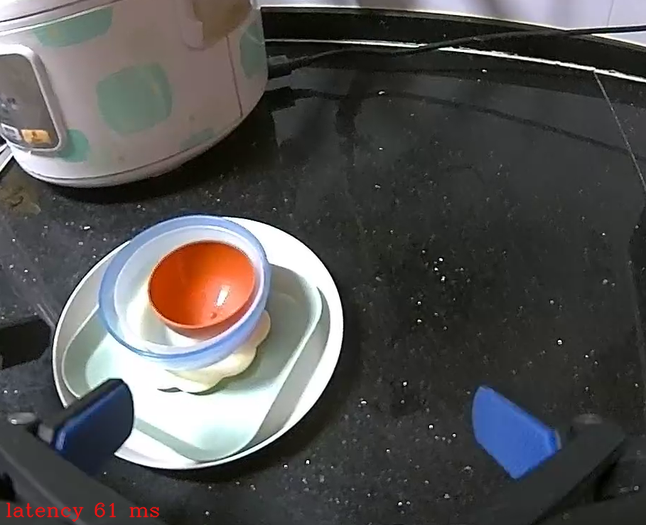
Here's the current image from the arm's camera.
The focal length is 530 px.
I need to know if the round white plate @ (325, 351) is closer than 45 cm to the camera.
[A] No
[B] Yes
[B]

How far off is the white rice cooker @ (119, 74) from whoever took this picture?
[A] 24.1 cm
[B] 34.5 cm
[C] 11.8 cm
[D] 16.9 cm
[B]

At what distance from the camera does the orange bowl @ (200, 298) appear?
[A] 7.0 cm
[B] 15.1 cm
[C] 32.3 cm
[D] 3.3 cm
[C]

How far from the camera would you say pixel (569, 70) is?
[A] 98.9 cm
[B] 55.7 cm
[B]

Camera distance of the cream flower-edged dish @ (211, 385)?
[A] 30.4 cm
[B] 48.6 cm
[A]

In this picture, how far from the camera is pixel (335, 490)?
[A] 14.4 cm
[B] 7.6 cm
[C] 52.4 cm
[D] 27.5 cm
[D]

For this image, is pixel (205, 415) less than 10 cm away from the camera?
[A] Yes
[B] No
[B]

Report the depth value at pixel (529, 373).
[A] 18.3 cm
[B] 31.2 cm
[B]

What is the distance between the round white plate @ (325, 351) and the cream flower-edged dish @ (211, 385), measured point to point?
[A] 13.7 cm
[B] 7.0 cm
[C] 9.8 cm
[B]

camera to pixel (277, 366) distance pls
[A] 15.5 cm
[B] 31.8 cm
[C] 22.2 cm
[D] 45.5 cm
[B]

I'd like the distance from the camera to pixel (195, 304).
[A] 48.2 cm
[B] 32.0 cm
[B]

